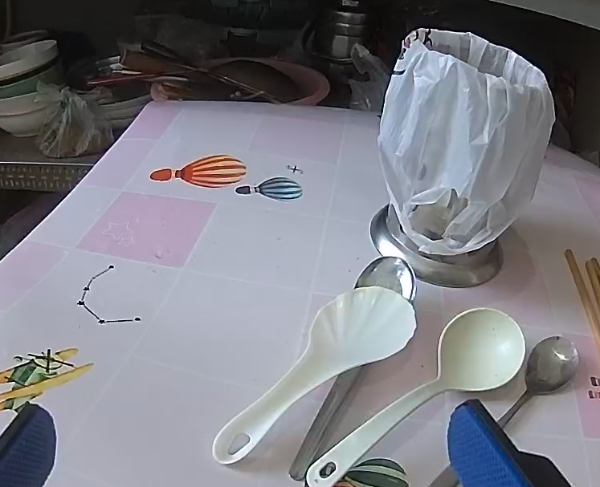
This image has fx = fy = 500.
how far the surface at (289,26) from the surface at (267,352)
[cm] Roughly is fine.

81

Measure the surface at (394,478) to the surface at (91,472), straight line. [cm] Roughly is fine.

16

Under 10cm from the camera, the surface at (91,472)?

No.

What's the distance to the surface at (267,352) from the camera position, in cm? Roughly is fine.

31

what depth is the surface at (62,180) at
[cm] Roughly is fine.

75

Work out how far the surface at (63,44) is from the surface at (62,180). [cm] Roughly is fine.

52

